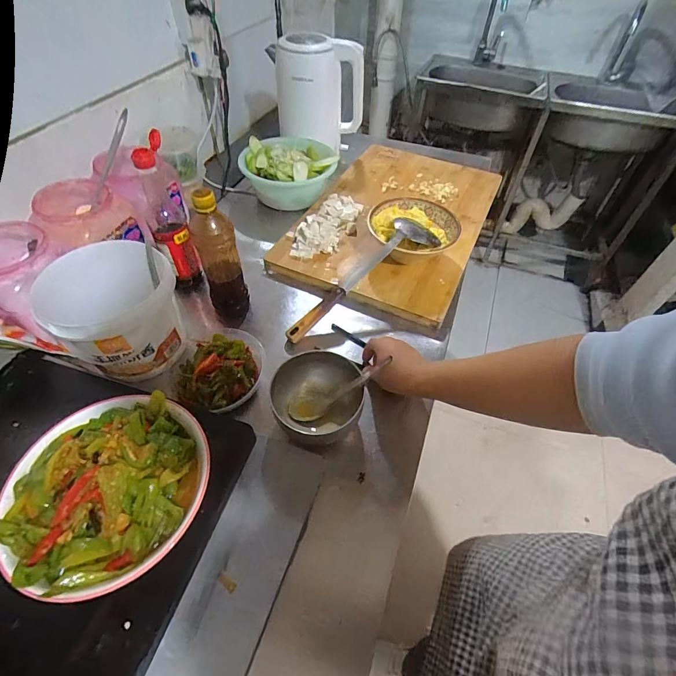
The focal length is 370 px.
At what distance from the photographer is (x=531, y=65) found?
5.185ft

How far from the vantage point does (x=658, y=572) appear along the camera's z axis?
0.624ft

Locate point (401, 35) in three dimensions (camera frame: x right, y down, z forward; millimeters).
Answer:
(276, -1309, 1609)

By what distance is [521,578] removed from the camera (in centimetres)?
50.5

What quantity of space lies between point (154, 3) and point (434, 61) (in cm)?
132.1

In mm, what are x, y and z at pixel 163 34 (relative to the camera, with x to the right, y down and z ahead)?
(-382, -665, 815)

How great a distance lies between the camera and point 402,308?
651mm

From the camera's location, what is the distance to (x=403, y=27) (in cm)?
159.1

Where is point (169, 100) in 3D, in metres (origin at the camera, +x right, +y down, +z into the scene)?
(-0.390, -0.550, 0.863)

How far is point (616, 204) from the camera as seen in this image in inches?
66.43

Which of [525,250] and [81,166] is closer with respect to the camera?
[81,166]

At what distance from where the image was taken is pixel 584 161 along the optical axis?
158.8 centimetres

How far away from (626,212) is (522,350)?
1801mm

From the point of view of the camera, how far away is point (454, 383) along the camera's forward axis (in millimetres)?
444

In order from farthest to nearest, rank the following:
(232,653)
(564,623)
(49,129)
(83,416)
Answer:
(49,129) > (83,416) > (232,653) > (564,623)

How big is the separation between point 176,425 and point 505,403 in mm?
363

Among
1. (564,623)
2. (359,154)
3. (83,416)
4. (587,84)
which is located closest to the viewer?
(564,623)

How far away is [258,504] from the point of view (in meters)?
0.456

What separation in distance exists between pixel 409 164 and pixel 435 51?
103.8 centimetres

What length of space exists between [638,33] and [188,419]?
2.164m

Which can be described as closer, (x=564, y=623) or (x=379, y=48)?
(x=564, y=623)

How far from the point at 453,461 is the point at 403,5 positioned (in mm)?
1813
